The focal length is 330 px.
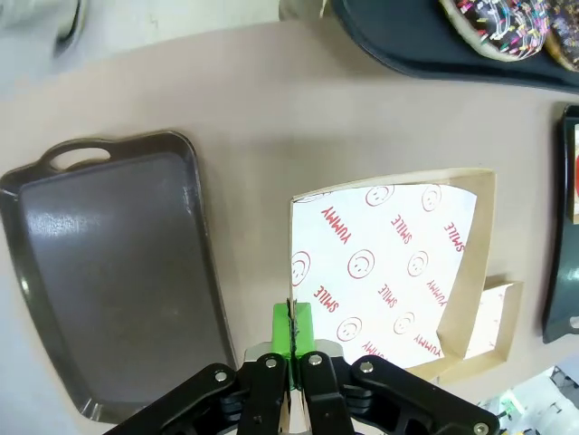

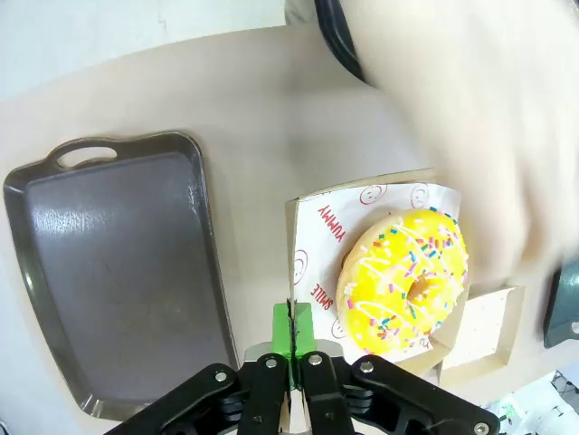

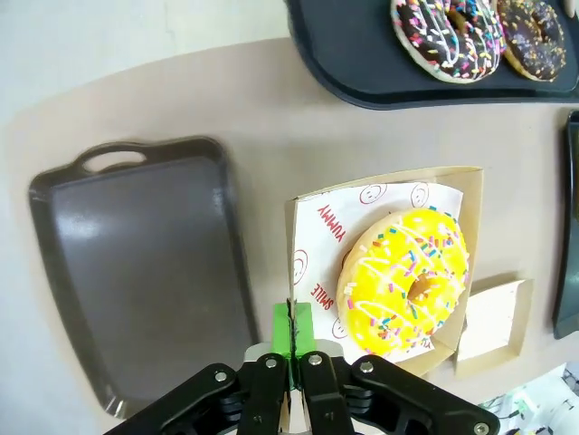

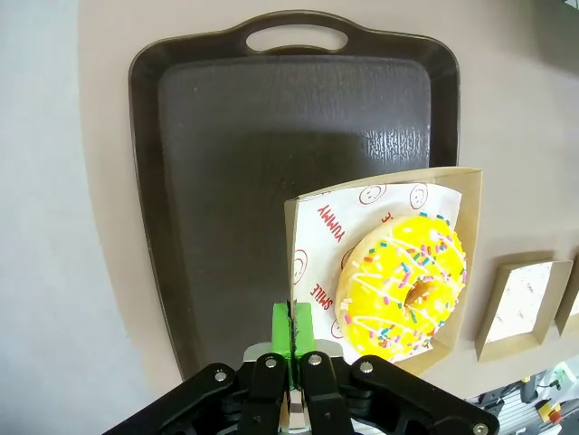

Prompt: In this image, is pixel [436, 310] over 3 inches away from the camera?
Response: yes

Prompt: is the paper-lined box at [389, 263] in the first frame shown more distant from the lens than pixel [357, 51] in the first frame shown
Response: no

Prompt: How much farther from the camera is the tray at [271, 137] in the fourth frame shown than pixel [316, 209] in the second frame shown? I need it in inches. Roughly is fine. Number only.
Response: 5

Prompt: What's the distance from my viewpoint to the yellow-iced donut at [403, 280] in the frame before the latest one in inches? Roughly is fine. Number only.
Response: 6

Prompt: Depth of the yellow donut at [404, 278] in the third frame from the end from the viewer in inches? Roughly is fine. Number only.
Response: 6

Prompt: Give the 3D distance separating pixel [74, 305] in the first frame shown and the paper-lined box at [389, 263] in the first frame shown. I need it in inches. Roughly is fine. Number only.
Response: 16

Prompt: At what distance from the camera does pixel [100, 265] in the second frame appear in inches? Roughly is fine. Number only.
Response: 14

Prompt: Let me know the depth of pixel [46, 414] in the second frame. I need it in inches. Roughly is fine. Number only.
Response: 17

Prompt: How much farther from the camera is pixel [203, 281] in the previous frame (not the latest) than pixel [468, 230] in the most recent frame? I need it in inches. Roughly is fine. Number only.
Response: 8

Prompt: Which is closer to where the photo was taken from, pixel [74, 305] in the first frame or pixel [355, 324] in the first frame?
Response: pixel [355, 324] in the first frame

